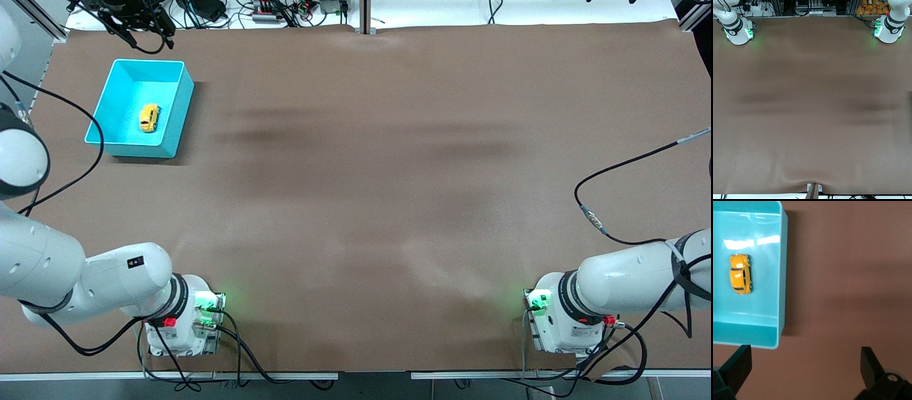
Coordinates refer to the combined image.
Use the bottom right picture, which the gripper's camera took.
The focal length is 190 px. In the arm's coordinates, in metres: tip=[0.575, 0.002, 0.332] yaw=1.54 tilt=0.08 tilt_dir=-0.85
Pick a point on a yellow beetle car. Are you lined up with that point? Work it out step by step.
Yellow beetle car: pixel (740, 274)
Spot straight below the gripper: (822, 292)
Offset right in the picture: about -0.201 m
Offset up in the picture: about 0.053 m
Picture right, in the arm's axes = (cos(yaw), sin(yaw)) = (cos(1.54), sin(1.54)) = (0.031, 1.000)
Picture up, in the arm's axes = (-sin(yaw), cos(yaw)) = (-1.000, 0.031)
Move = offset right * picture right + offset up * picture up = -0.201 * (0.031, 1.000) + 0.053 * (-1.000, 0.031) = (-0.059, -0.199) m
Target = tip + move = (0.575, 0.002) + (-0.059, -0.199) = (0.516, -0.197) m
Distance to move = sqrt((-0.059)^2 + (-0.199)^2) = 0.208 m
Lined up (within 0.02 m)? 0.208 >= 0.02, so no
